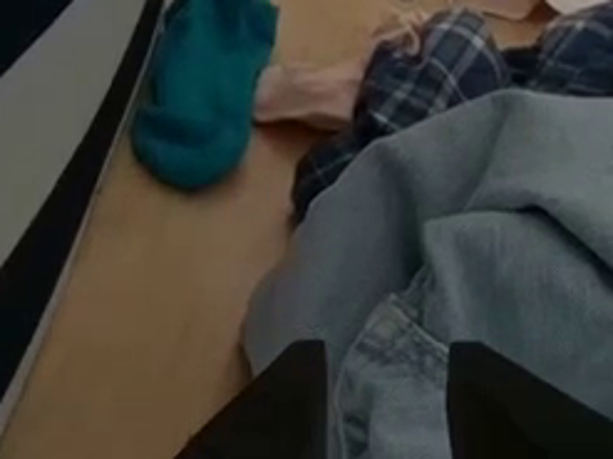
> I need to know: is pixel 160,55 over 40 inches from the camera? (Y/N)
N
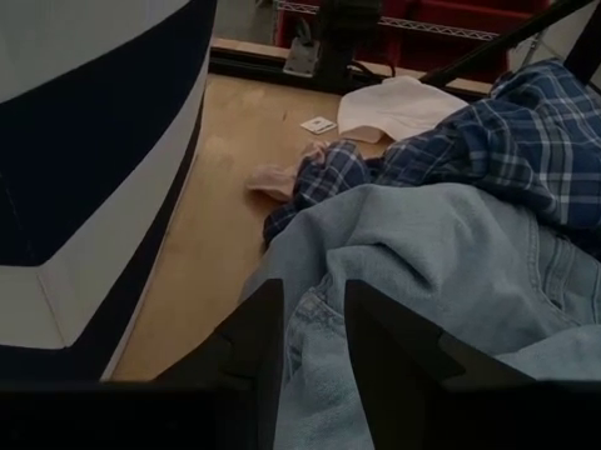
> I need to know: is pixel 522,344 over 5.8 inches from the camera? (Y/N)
Y
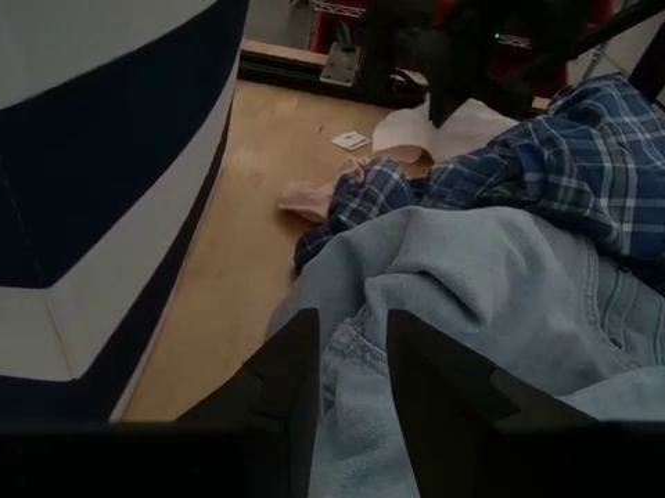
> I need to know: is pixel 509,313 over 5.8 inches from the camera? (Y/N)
Y
